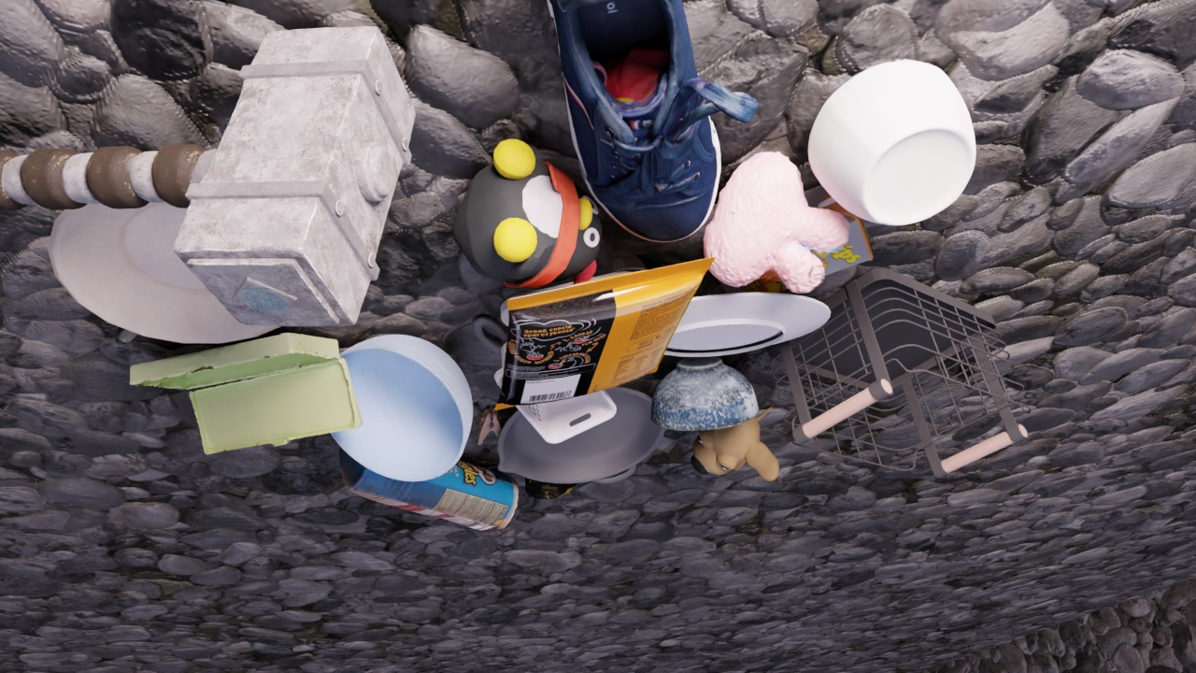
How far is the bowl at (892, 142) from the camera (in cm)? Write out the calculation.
Edges: (808, 142), (976, 143)
Actual size ≈ 12.1 cm
Size in pixels = √((976 − 808)² + (143 − 142)²) = 168 px
Focal length ≈ 860 px
Depth = focal length × actual size ÷ size in pixels = 860 × 12.1 ÷ 168 = 61.9 cm
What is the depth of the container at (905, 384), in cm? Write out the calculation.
Edges: (793, 431), (1027, 431)
Actual size ≈ 24.2 cm
Size in pixels = 1027 − 793 = 234 px
Depth = focal length × actual size ÷ size in pixels = 860 × 24.2 ÷ 234 = 88.9 cm
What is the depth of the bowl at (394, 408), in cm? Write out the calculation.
Edges: (402, 334), (402, 481)
Actual size ≈ 14.1 cm
Size in pixels = 481 − 334 = 147 px
Depth = focal length × actual size ÷ size in pixels = 860 × 14.1 ÷ 147 = 82.5 cm
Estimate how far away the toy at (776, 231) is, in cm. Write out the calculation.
Edges: (705, 228), (849, 228)
Actual size ≈ 11.2 cm
Size in pixels = 849 − 705 = 144 px
Depth = focal length × actual size ÷ size in pixels = 860 × 11.2 ÷ 144 = 66.9 cm
